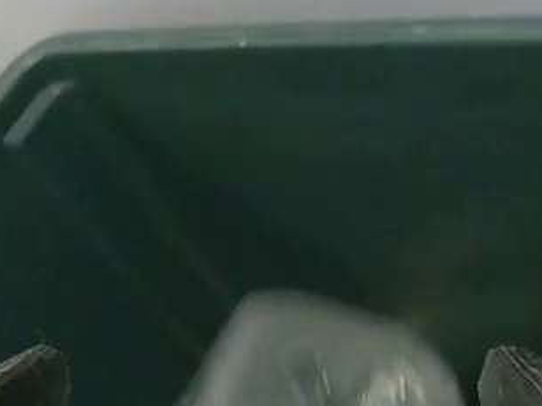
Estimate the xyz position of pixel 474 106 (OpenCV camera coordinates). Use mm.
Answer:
(65, -31, 245)

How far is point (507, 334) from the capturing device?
1.120 ft

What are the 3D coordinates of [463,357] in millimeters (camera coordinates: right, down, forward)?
(97, 78, 373)

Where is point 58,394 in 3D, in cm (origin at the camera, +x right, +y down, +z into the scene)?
(-4.1, 3.7, 14.6)

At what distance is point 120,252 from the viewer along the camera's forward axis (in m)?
0.37

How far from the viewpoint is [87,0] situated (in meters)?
0.33

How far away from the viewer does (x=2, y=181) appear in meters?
0.32

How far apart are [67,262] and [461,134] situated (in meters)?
0.18

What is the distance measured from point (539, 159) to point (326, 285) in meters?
0.15

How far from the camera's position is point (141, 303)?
0.38 meters

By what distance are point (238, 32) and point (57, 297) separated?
0.488 feet

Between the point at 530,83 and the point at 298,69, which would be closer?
the point at 530,83

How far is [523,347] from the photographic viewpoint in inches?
13.50

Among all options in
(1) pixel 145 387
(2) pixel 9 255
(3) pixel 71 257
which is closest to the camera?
(2) pixel 9 255

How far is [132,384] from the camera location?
14.95 inches

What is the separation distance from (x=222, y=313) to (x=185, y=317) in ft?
0.08

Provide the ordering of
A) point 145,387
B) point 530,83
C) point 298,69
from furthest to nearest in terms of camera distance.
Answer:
point 145,387 > point 298,69 > point 530,83

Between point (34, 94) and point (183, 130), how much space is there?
6.2cm

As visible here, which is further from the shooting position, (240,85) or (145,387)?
(145,387)

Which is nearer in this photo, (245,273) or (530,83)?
(530,83)

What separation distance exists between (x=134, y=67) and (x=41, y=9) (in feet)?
0.23

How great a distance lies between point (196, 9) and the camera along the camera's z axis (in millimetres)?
324

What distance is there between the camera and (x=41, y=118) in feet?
1.05
